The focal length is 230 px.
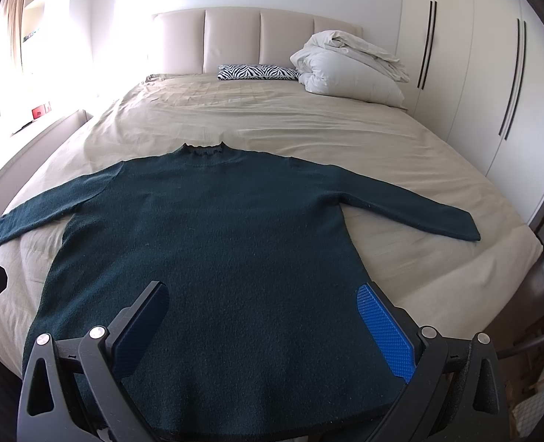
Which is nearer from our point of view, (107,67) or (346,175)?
(346,175)

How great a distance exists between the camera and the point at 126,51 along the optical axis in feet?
4.48

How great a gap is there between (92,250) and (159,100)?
105.3 cm

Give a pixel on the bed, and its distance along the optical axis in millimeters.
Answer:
(255, 113), 863 millimeters

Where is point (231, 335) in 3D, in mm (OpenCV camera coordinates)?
(-49, 142, 254)

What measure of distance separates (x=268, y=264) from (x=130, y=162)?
1.555ft

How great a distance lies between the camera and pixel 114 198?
16.18 inches

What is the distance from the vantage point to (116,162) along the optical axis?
1.740 feet

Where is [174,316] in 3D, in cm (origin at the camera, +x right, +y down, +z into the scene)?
(-12.7, 12.7, 26.0)

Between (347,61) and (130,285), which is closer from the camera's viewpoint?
(130,285)

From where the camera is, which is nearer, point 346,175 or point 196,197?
point 196,197

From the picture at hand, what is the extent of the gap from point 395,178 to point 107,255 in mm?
705

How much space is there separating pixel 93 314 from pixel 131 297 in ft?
0.23

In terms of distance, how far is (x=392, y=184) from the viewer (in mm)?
542

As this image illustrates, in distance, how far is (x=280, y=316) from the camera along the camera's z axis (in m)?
0.28

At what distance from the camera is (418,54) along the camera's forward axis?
1.40m

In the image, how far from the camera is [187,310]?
0.887ft

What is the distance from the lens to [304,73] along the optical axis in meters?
1.32
